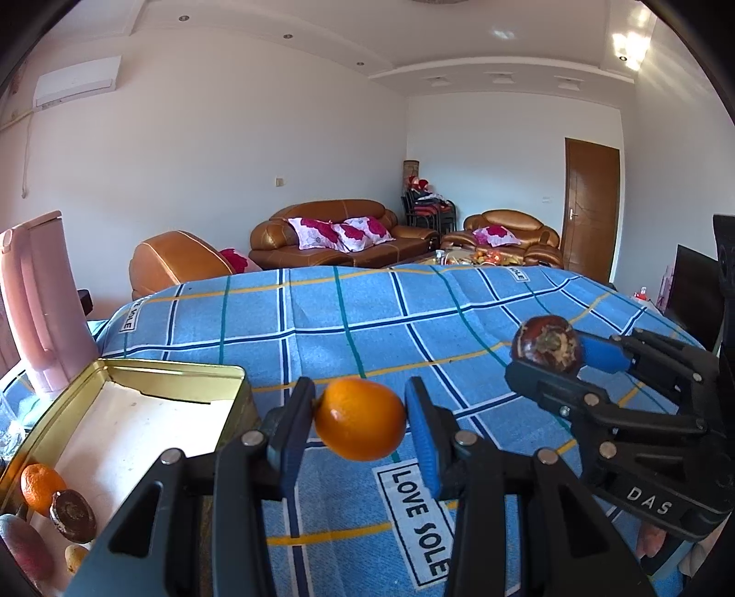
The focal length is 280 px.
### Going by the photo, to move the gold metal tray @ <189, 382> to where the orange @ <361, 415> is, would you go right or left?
right

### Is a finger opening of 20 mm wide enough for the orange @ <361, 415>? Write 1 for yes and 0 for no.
0

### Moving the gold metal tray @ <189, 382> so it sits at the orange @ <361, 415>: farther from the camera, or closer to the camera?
closer

